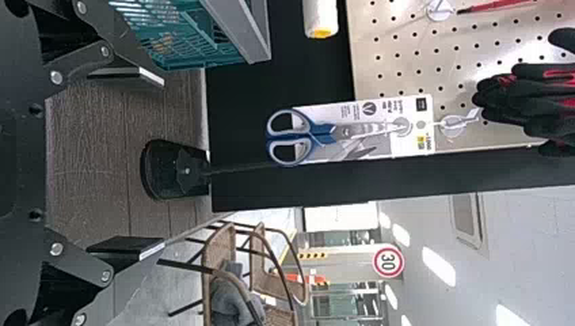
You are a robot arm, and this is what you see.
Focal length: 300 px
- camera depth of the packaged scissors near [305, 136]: 38 cm
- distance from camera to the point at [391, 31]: 45 cm
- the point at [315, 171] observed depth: 53 cm
